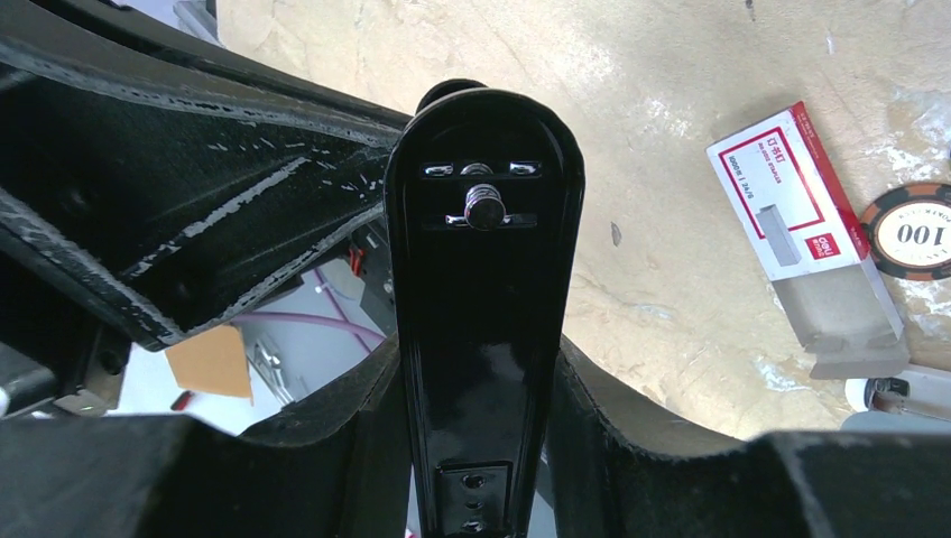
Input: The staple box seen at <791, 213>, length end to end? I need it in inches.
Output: Looks like 4.7 in.
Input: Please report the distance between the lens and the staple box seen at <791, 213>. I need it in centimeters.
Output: About 20.1 cm.
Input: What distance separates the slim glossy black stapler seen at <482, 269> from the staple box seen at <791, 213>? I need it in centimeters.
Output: My estimate is 16.6 cm.
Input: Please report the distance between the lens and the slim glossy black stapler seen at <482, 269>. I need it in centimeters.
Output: Maybe 9.8 cm.
